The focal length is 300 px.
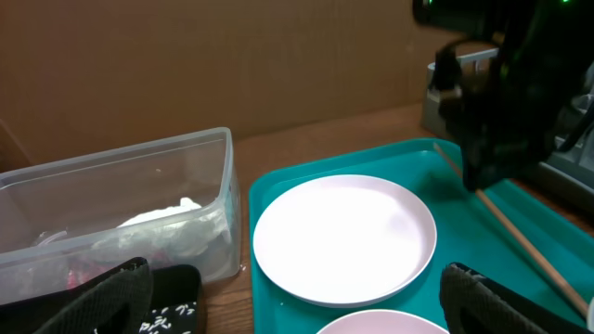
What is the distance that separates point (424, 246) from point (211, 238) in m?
0.199

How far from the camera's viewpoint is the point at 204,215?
0.837ft

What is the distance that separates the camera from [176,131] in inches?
23.66

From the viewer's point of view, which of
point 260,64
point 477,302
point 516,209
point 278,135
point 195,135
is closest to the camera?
point 477,302

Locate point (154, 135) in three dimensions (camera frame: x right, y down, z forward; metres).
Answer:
(-0.288, -0.064, 0.602)

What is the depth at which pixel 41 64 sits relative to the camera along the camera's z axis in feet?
1.697

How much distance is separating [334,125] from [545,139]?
0.386m

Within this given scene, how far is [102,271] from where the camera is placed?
26.8 centimetres

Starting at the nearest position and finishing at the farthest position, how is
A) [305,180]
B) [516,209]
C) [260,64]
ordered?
[516,209] < [305,180] < [260,64]

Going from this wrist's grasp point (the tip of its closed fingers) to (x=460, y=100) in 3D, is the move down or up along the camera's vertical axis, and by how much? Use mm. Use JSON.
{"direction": "up", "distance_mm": 96}

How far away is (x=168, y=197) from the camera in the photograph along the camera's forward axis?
0.435 metres

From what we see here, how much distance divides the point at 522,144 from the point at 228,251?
268 millimetres

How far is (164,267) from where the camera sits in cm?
27.6

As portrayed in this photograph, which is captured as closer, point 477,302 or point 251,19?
point 477,302

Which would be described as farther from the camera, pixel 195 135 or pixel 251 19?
pixel 251 19

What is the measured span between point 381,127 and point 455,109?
28.8 cm

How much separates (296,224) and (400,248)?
0.384ft

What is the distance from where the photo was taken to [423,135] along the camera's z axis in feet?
1.654

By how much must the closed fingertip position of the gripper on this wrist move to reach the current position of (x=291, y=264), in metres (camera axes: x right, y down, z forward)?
(-0.005, 0.063, 0.206)

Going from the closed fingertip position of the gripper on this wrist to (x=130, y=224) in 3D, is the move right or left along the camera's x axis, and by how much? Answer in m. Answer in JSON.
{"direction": "left", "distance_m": 0.144}

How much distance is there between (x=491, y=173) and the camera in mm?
265

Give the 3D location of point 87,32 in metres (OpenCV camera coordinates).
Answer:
(-0.351, -0.226, 0.498)

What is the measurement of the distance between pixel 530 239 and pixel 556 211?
0.062 meters

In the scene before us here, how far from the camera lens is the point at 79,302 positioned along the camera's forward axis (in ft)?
0.213

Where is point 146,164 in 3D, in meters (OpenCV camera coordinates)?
(-0.206, -0.005, 0.408)

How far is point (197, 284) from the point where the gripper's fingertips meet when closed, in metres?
0.203

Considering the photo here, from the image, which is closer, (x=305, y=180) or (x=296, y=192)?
(x=296, y=192)
